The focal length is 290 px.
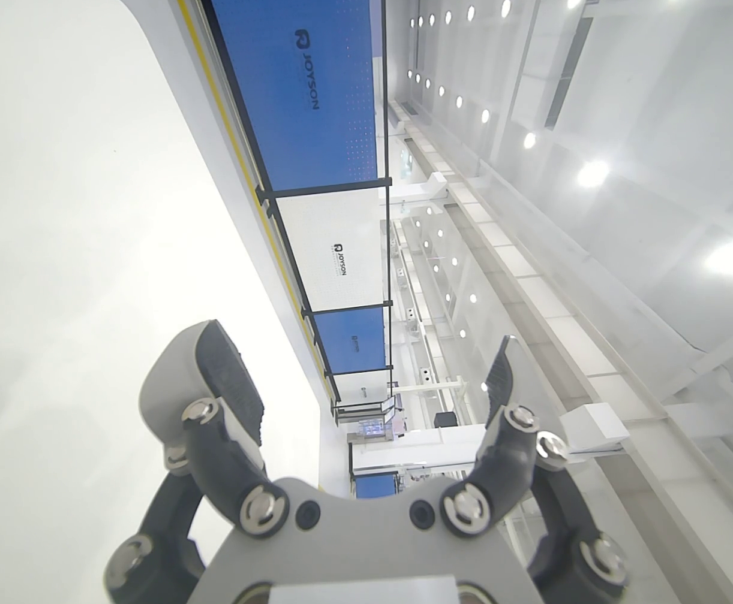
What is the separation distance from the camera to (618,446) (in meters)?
2.725

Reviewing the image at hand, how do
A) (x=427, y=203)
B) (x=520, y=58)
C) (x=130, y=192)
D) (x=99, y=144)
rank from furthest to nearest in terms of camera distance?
(x=427, y=203), (x=520, y=58), (x=130, y=192), (x=99, y=144)

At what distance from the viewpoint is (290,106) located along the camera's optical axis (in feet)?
6.292

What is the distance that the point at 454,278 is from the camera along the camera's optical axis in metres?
6.017

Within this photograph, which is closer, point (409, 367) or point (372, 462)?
point (372, 462)

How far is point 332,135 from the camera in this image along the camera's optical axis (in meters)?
2.026

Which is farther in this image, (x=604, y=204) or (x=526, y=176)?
(x=526, y=176)

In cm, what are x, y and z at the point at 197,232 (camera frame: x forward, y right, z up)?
(35.9, -22.1, 9.0)

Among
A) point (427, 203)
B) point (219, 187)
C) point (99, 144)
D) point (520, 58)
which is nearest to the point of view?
point (99, 144)

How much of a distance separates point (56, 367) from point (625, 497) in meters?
4.368

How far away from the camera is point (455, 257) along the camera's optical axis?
6014 millimetres

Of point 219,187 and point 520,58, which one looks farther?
point 520,58

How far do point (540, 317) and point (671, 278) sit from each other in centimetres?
134.1

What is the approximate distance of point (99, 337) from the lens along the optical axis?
20.7 cm

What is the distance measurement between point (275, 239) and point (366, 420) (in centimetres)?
261.2

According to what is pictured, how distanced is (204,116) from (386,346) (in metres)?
2.471

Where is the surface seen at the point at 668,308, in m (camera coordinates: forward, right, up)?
(2.594, 2.968, -0.054)

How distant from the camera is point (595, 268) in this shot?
10.950 feet

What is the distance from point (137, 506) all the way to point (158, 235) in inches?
10.04

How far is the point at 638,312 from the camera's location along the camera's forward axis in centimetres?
287.2

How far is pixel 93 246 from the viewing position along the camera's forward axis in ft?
0.700

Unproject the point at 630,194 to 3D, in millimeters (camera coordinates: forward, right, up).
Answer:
(2874, 2761, 1131)

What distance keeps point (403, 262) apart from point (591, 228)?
4.013 metres
